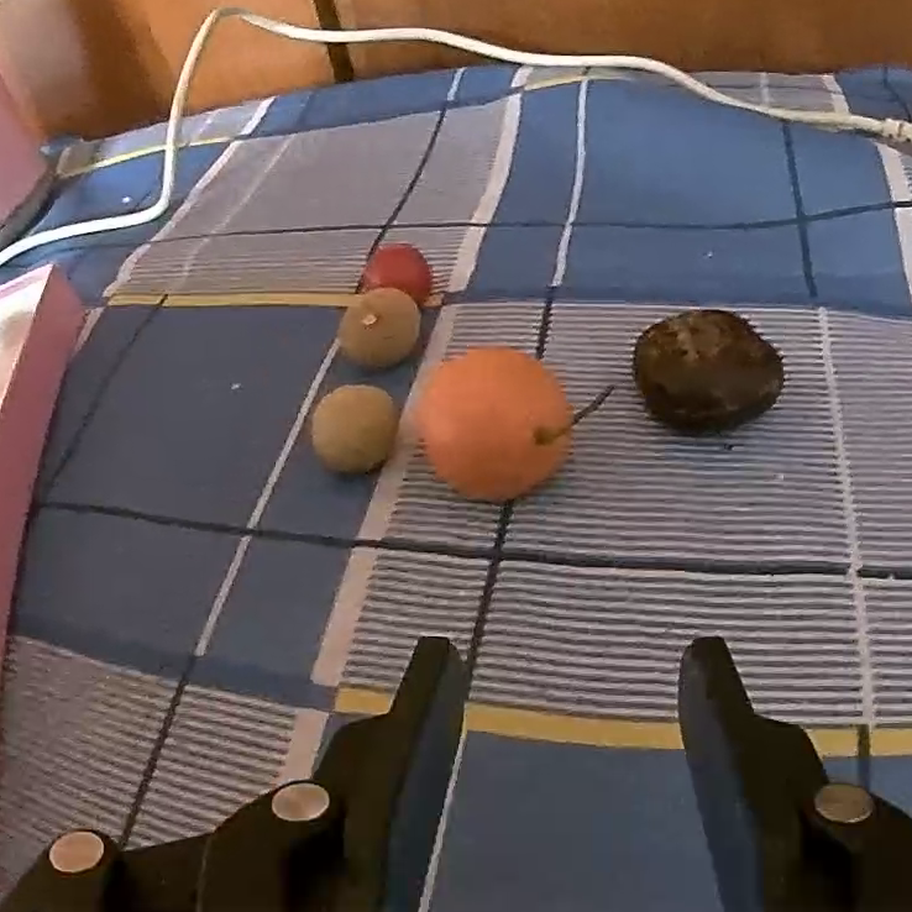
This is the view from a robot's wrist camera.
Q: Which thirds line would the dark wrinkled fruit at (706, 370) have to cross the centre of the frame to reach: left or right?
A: left
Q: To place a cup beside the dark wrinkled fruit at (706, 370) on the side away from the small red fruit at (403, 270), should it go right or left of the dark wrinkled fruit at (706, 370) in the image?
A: right
